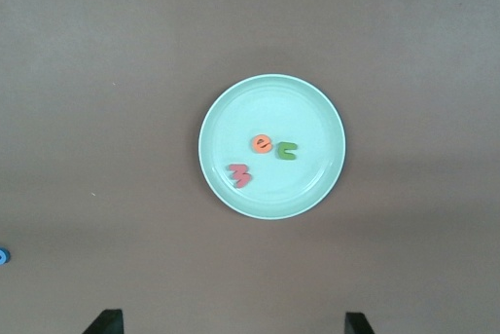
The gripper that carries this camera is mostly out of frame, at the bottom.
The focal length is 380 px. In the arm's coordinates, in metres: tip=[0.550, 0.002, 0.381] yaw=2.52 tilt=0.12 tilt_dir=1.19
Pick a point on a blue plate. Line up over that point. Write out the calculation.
Blue plate: pixel (282, 108)
Where the gripper would land: (244, 165)
Offset right in the image: about 0.054 m
Offset up in the image: about 0.078 m
Image right, in the arm's axes = (cos(yaw), sin(yaw)) = (cos(2.52), sin(2.52)) = (-0.813, 0.582)
Image up, in the arm's axes = (-sin(yaw), cos(yaw)) = (-0.582, -0.813)
Move = offset right * image right + offset up * image up = 0.054 * (-0.813, 0.582) + 0.078 * (-0.582, -0.813) = (-0.089, -0.032) m
Target = tip + move = (0.550, 0.002) + (-0.089, -0.032) = (0.461, -0.030) m
Distance to move = sqrt((-0.089)^2 + (-0.032)^2) = 0.095 m
Lined up before the move (within 0.02 m)? 0.095 >= 0.02, so no
